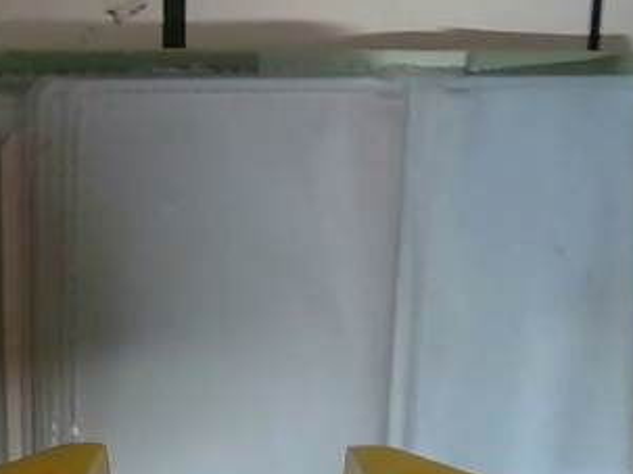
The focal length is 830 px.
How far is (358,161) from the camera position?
0.437 feet

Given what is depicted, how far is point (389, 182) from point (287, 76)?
2.5 cm

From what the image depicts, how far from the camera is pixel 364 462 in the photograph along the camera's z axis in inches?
3.47

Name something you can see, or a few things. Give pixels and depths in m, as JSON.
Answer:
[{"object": "pale card", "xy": [199, 282], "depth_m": 0.119}]

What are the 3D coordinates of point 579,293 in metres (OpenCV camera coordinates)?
(0.051, 0.011, 0.171)

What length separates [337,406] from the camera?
141mm

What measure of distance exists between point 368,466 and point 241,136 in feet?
0.170

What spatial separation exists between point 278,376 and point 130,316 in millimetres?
29

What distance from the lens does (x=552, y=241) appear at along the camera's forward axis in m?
0.165

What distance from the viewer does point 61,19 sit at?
10.7 cm

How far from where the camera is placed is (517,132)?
0.504ft

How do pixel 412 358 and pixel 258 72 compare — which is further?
pixel 412 358

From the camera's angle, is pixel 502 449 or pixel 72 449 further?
pixel 502 449

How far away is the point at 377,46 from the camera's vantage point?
0.142 metres

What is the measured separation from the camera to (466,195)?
150 mm

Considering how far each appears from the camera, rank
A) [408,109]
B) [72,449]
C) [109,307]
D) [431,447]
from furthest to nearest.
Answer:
1. [431,447]
2. [408,109]
3. [109,307]
4. [72,449]

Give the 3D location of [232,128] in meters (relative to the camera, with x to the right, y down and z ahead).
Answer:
(-0.012, -0.016, 0.118)
